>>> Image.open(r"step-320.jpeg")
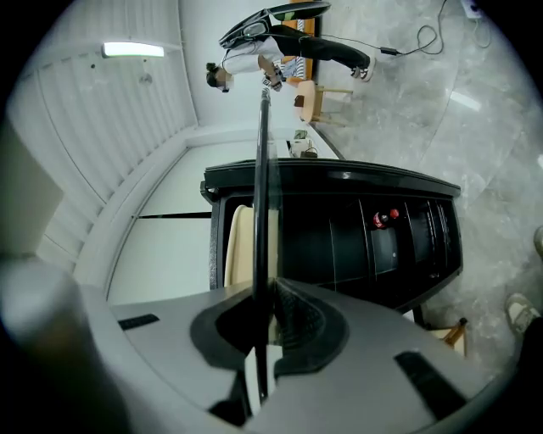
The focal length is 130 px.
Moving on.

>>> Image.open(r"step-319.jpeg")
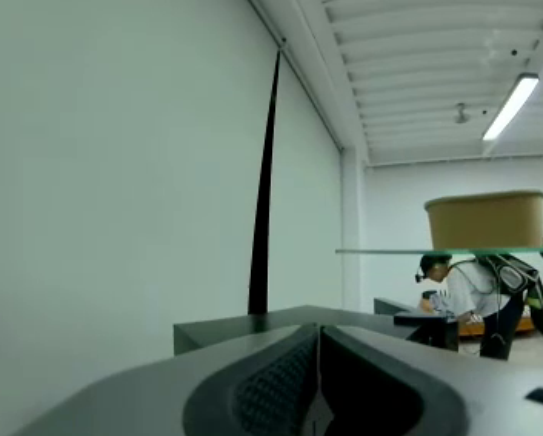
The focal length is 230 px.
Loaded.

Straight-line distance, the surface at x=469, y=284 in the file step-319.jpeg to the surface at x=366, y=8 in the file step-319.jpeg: 2.12 metres.
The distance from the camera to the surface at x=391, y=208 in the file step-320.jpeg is 0.39 metres.
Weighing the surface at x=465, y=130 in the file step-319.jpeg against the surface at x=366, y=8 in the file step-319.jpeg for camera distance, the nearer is the surface at x=366, y=8 in the file step-319.jpeg.
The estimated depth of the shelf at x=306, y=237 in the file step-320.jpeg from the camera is 0.52 metres.
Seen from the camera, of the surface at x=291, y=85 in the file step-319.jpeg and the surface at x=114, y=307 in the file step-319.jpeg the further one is the surface at x=291, y=85 in the file step-319.jpeg.
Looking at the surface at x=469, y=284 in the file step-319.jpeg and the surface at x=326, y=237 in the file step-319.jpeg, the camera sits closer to the surface at x=469, y=284 in the file step-319.jpeg.
